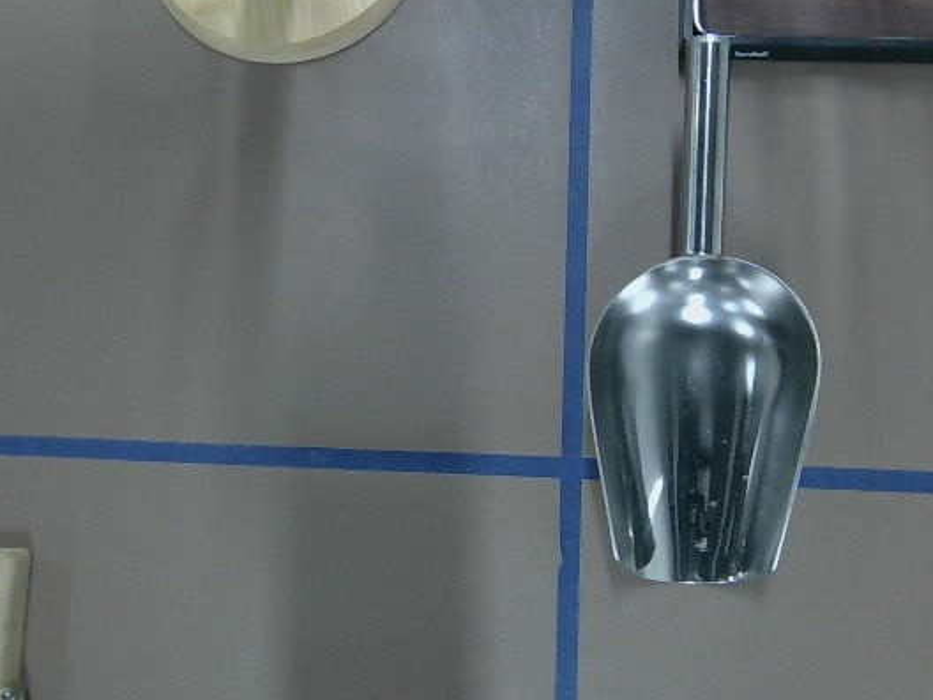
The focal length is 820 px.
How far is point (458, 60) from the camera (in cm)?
41.7
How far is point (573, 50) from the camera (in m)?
0.41
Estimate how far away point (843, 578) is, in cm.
37.2
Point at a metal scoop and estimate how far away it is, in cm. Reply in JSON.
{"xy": [704, 361], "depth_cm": 35.0}
